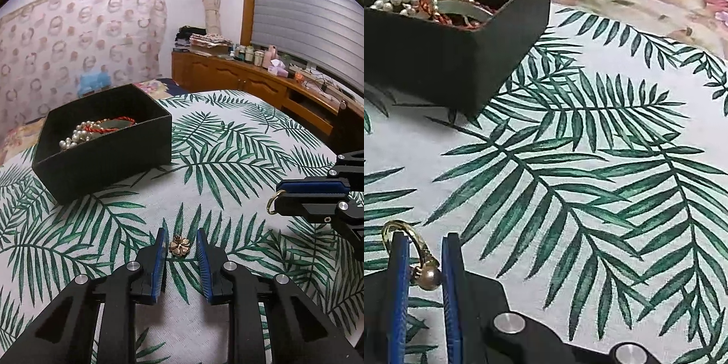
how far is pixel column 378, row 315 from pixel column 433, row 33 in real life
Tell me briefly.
The distance is about 0.150 metres.
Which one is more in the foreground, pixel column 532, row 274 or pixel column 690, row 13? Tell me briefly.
The closer one is pixel column 532, row 274.
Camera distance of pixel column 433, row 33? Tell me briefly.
About 0.185 metres.
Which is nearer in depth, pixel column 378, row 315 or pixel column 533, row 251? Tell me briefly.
Pixel column 378, row 315, it seems.
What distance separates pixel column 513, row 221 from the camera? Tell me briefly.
That's 0.182 metres.
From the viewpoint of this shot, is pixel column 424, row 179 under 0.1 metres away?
No
